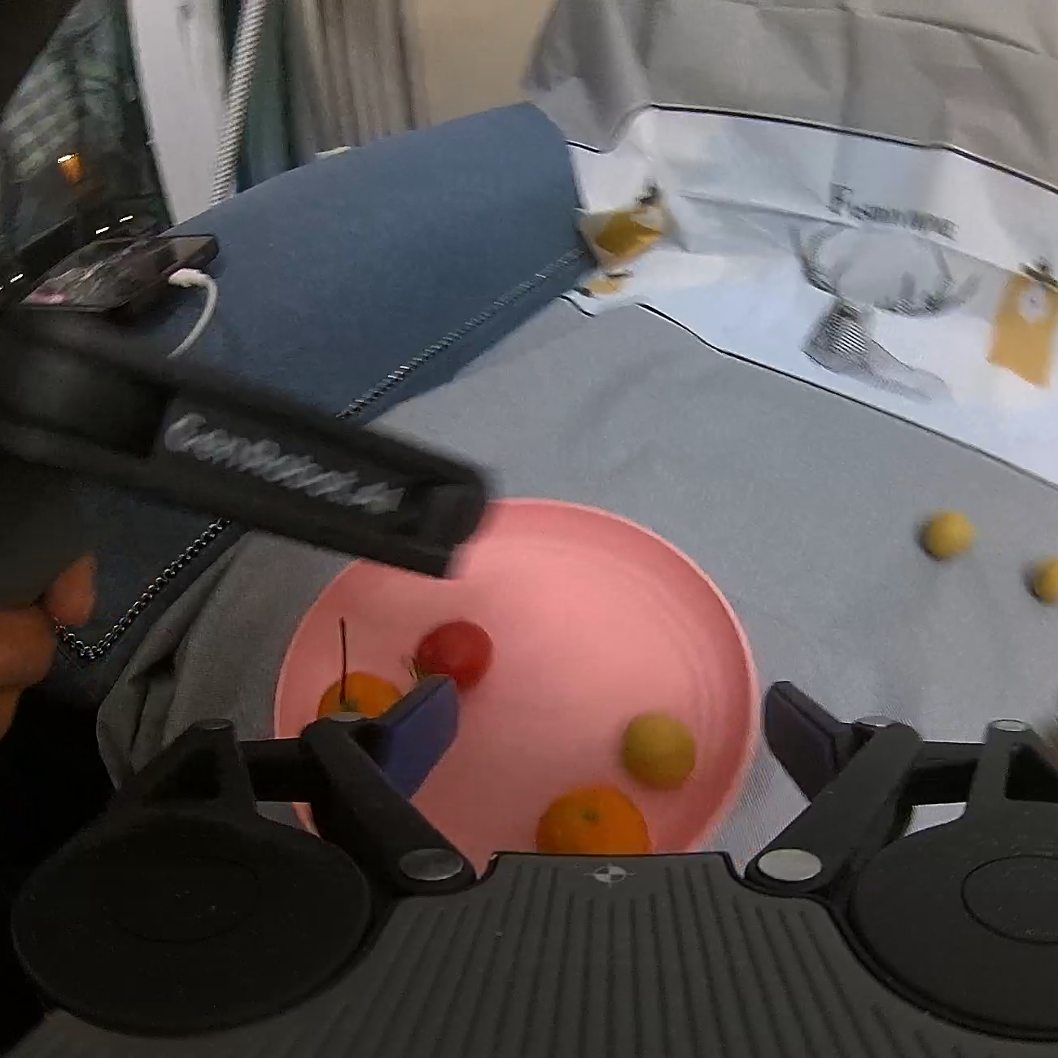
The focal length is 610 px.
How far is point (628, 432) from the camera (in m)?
0.380
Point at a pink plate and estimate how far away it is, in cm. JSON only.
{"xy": [606, 626], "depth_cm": 27.5}
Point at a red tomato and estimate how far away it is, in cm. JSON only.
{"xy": [456, 648], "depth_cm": 24.6}
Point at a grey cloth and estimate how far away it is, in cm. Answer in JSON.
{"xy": [791, 490], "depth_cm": 35.0}
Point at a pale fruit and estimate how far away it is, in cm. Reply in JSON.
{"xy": [656, 740], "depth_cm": 22.8}
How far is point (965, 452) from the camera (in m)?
0.374
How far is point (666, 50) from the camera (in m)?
0.436
